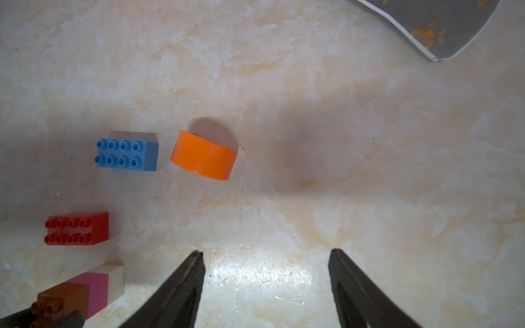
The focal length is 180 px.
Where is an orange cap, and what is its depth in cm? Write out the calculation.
Location: (197, 155)
Endpoints: (175, 146), (232, 168)
Size in the image = √((232 − 175)² + (168 − 146)²) = 61 px
Real size ≈ 6.1 cm
Depth = focal length × real size / size in the image = 180 × 6.1 / 61 = 18.0 cm
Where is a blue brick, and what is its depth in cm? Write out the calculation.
Location: (123, 154)
Endpoints: (97, 151), (157, 157)
Size in the image = √((157 − 97)² + (157 − 151)²) = 60 px
Real size ≈ 7.0 cm
Depth = focal length × real size / size in the image = 180 × 7.0 / 60 = 21.0 cm
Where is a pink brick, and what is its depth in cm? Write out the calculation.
Location: (97, 280)
Endpoints: (84, 272), (103, 308)
Size in the image = √((103 − 84)² + (308 − 272)²) = 41 px
Real size ≈ 4.1 cm
Depth = focal length × real size / size in the image = 180 × 4.1 / 41 = 18.0 cm
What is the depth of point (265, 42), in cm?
21.3
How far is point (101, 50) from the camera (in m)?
0.251
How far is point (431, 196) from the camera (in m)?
0.176
